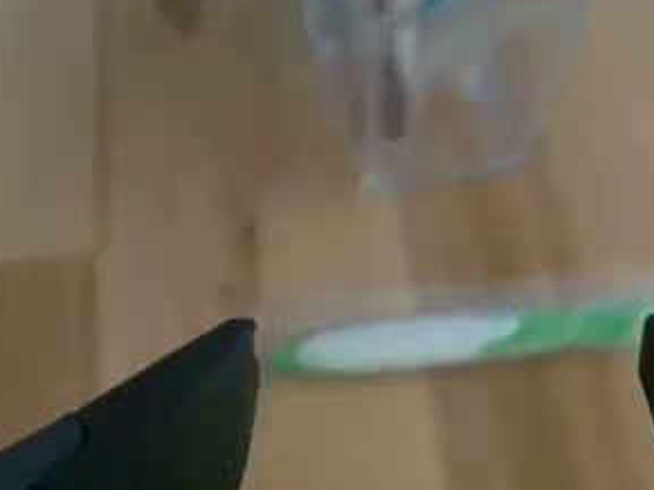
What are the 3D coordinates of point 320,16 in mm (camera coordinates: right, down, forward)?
(-2, -84, 266)

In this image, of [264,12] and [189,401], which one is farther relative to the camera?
[264,12]

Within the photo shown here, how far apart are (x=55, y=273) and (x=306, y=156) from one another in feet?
0.277

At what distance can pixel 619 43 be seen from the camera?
0.838 ft

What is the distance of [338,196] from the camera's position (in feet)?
0.763

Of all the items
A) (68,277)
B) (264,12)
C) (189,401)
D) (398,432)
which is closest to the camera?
(189,401)

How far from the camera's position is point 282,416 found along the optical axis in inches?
8.02

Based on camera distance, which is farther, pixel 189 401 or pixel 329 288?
pixel 329 288

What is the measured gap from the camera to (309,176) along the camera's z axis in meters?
0.236

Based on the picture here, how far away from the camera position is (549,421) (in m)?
0.198

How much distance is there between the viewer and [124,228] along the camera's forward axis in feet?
0.753

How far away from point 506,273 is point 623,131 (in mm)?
70

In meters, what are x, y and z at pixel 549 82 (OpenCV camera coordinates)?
(0.079, -0.058, 0.249)

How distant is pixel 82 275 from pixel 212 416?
0.149 m

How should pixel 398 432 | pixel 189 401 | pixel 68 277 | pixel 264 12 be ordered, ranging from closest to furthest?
pixel 189 401, pixel 398 432, pixel 68 277, pixel 264 12

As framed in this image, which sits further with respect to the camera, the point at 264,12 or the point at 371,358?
the point at 264,12

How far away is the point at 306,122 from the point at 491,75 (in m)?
0.068

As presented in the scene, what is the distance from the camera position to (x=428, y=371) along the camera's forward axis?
0.208 meters

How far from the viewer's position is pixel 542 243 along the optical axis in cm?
22.2

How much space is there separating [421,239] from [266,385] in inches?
2.53

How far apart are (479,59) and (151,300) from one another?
13.9 centimetres

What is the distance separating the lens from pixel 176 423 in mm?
77

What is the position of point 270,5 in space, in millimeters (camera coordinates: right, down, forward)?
(-20, -89, 268)
